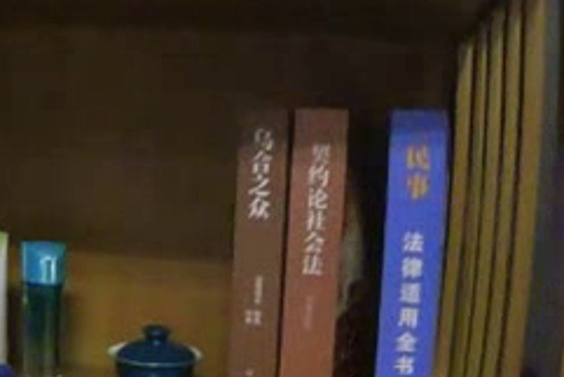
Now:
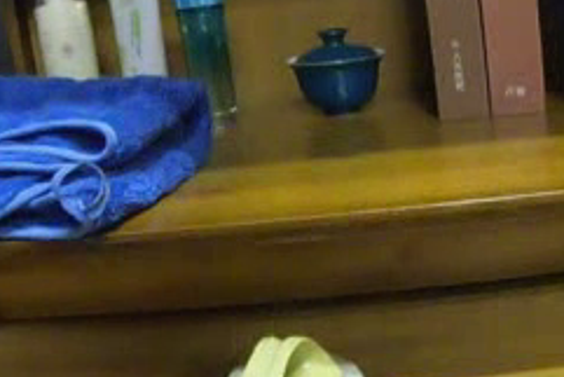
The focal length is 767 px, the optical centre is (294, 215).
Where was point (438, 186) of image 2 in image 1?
out of view
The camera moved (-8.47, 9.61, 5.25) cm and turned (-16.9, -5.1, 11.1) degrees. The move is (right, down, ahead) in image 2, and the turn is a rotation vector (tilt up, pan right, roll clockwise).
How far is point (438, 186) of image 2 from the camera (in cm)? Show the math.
Same point in image 1: out of view, so can't triangulate
Estimated depth ≈ 37.5 cm
